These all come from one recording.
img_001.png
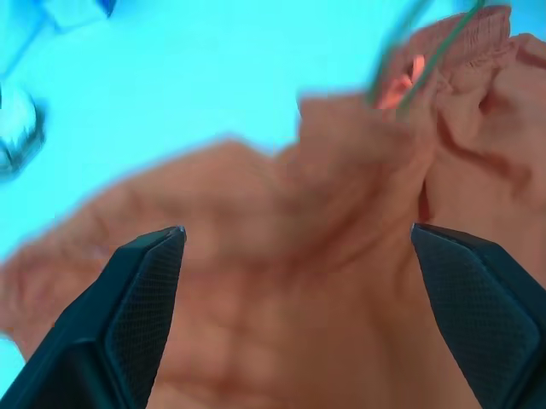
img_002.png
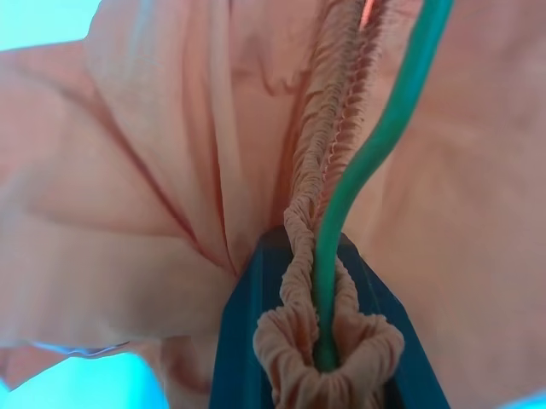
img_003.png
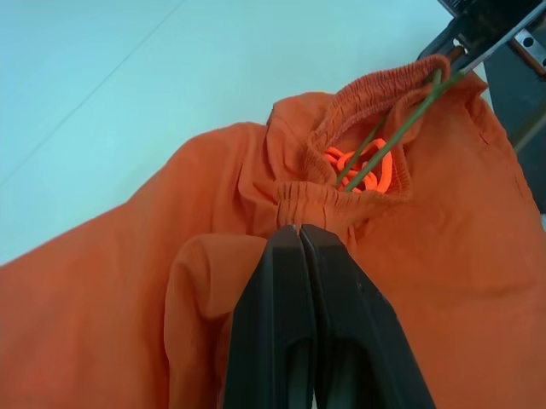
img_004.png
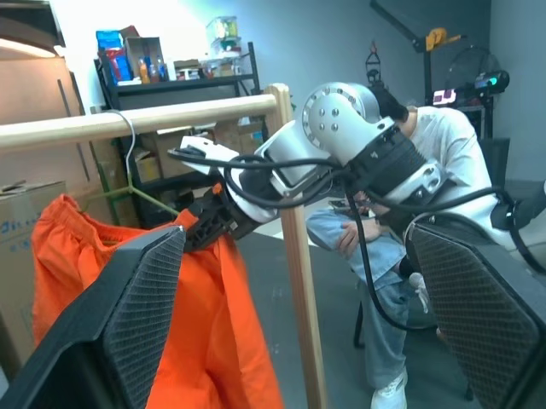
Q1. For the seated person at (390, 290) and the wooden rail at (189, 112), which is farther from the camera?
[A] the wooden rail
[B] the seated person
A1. B

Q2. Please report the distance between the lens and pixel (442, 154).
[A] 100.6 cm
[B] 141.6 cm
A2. A

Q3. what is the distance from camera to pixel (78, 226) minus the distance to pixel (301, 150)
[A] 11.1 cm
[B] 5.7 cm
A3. A

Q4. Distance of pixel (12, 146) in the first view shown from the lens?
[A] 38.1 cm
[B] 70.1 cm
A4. A

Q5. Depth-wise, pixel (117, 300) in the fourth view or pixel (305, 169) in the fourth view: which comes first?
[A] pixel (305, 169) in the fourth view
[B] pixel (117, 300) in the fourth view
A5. B

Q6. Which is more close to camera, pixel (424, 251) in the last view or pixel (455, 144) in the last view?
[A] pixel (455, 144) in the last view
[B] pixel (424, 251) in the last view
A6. B

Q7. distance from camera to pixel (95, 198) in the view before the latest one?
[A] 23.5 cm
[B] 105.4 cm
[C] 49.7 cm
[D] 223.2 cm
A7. A

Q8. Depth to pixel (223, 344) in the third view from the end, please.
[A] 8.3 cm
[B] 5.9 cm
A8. B

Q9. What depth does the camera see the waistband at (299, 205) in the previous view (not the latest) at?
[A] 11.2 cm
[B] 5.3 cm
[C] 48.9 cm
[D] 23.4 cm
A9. A

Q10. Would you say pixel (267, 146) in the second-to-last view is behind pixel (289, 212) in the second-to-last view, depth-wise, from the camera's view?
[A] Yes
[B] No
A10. A

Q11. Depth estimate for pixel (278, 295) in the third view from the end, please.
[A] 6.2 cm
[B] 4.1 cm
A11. A

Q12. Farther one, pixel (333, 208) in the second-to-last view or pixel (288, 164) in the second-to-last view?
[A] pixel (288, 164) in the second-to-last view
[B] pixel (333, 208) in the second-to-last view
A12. A

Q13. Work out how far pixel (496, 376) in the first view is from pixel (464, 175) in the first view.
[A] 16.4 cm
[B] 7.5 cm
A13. A

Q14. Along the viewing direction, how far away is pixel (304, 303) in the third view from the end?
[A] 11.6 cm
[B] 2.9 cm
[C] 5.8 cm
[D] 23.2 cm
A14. C

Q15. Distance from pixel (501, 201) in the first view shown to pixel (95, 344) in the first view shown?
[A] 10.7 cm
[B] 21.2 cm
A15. B

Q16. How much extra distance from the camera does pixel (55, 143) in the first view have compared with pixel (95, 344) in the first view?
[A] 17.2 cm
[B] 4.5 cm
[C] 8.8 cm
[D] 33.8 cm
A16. D

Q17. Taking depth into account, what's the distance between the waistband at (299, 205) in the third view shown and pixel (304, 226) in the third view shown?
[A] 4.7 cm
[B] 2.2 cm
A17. B

